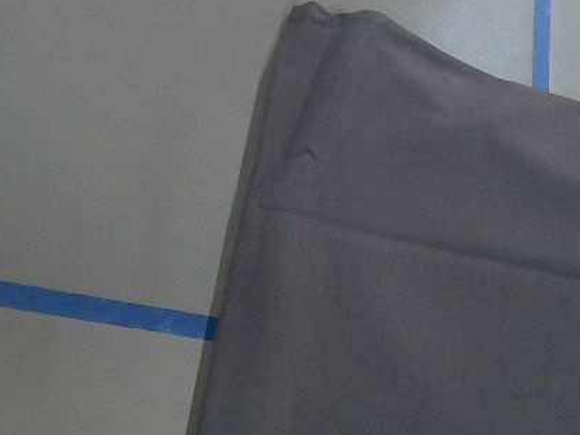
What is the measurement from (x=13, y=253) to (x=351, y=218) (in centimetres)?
14.3

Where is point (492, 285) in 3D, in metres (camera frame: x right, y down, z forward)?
(0.095, 0.032, 0.301)

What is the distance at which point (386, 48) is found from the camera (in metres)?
0.328

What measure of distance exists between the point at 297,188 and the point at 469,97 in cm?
10.6

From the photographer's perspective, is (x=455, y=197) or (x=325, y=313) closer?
(x=325, y=313)

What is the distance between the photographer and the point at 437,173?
313 mm

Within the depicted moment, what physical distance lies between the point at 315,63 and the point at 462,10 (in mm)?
93

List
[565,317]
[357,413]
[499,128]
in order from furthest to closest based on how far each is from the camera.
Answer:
1. [499,128]
2. [565,317]
3. [357,413]

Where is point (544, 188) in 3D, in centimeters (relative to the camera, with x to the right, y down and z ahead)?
(12.8, -1.5, 32.1)

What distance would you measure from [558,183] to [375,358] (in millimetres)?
134

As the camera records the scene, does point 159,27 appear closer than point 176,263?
No

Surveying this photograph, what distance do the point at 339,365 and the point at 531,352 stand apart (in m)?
0.091

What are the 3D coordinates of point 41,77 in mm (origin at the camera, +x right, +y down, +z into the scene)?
(-109, -61, 295)

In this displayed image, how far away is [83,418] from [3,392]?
3.1 cm

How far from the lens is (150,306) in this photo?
0.273m

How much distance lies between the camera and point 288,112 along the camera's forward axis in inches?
12.07

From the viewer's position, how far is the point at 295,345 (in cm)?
27.5

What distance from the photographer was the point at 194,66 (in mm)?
309

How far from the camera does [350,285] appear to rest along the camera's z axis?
0.288 meters

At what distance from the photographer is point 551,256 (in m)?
0.310

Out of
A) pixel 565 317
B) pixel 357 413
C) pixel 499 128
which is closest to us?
pixel 357 413

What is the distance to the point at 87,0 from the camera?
0.310 m
